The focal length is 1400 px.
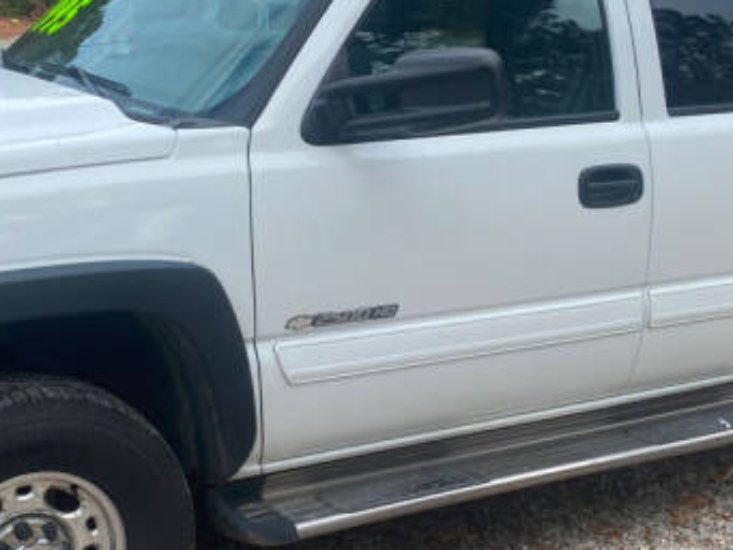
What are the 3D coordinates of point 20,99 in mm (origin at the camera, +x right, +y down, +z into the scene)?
(-913, -462, 3667)

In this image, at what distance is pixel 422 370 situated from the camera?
12.5 ft

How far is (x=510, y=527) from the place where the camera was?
472 cm

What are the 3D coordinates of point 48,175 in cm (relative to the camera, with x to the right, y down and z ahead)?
(-73, -23, 321)

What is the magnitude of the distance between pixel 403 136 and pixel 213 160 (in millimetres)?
508

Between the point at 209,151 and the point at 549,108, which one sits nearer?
the point at 209,151

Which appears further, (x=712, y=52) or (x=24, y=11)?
(x=24, y=11)

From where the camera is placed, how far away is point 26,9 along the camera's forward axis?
45.4m

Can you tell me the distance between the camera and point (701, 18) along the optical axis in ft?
14.5

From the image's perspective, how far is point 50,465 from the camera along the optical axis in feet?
10.7

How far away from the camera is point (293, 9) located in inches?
145

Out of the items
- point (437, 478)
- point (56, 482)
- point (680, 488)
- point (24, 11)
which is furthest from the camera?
point (24, 11)

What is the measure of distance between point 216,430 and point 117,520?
34cm

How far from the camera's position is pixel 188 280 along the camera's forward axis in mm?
3343

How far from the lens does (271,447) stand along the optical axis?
11.9 feet

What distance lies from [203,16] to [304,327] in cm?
98

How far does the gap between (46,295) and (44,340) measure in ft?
1.21

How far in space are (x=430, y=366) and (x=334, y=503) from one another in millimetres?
459

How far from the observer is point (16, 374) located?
338cm

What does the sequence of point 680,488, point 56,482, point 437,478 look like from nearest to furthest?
point 56,482 → point 437,478 → point 680,488

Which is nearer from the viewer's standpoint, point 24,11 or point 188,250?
point 188,250

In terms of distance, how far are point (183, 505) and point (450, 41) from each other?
146 cm

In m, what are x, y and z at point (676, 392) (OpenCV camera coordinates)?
(0.99, 0.38, 4.51)
